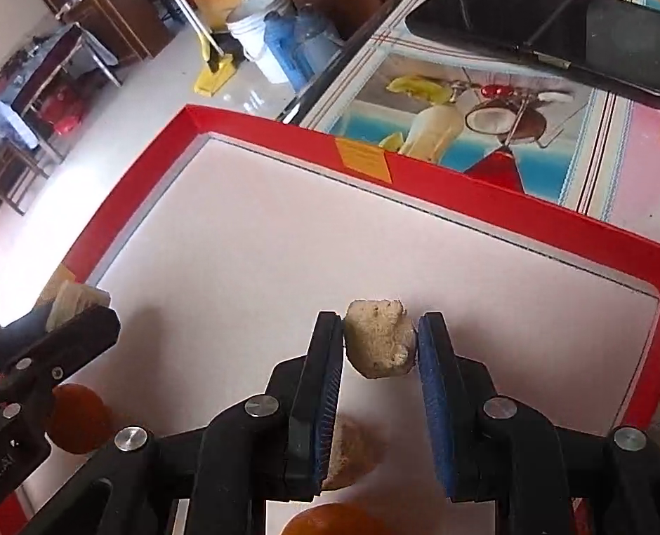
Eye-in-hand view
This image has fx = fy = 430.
How far does the surface at 280,278 lie from the point of view of this shot? Roughly is fine. Say it as you would aloud.
Eighteen centimetres.
Camera distance of the surface at 217,126? Roughly is fine. Say it as you would aloud.
Twenty-four centimetres.
how far is it the surface at 312,63 to the surface at 53,12
Roughly is fine. Say it as you would aloud.
Three hundred ninety-three centimetres.
So is the surface at 26,196 further from the camera than 500 centimetres, would you say? (Y/N)
N.
Tell me the distance from the viewpoint to the surface at 53,128. Roughly is fine. Say it as you would aloud.
Three hundred twelve centimetres.
If I'm looking through this camera, how far away is the surface at 312,63? Roughly is fine. Say it as you would aloud.
One hundred forty-five centimetres.
Next, the distance between the surface at 53,128 and the surface at 280,278. Roughly is fine. Say it as you would aloud.
Four hundred one centimetres.
Compared with the surface at 53,12, is the surface at 243,111 closer to the camera? (Y/N)
Y.
